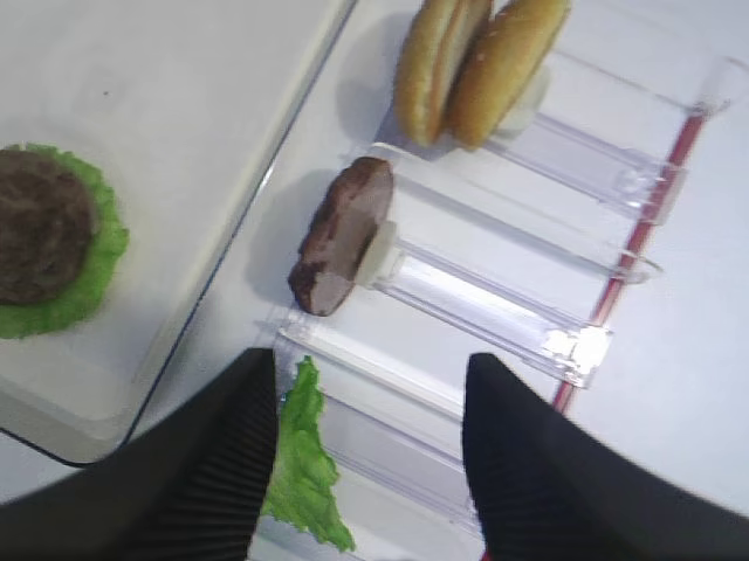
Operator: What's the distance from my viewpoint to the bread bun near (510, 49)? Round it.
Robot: 27 cm.
